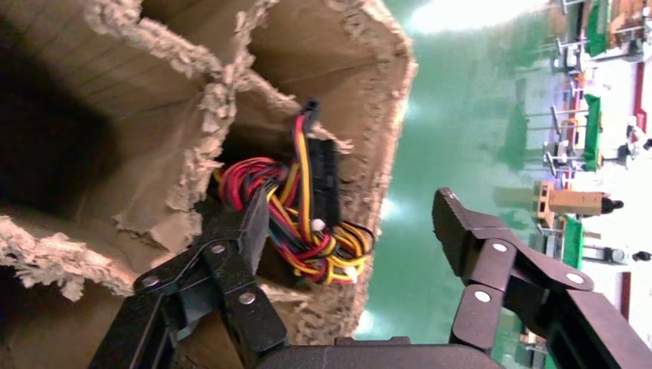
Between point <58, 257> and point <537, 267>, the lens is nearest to point <537, 267>.
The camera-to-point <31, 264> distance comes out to 11 centimetres.
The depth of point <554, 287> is 9 centimetres.
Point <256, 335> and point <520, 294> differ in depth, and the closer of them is point <256, 335>.
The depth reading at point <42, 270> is 12 centimetres.
